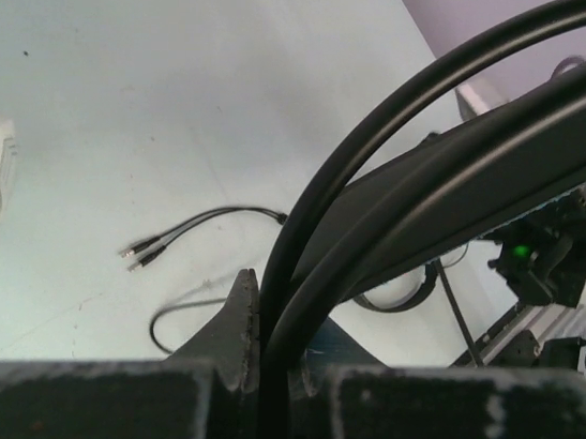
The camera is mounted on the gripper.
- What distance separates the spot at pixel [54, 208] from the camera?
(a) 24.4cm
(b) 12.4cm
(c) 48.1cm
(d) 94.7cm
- c
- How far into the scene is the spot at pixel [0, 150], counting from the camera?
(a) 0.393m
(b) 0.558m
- a
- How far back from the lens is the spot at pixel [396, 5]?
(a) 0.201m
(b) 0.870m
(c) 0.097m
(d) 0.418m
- b
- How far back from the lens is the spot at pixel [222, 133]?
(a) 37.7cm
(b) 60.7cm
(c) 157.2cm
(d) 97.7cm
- b
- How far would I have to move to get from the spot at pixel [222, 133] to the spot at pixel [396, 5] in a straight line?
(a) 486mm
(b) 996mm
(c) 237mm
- a
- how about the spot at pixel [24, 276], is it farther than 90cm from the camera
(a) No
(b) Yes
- a
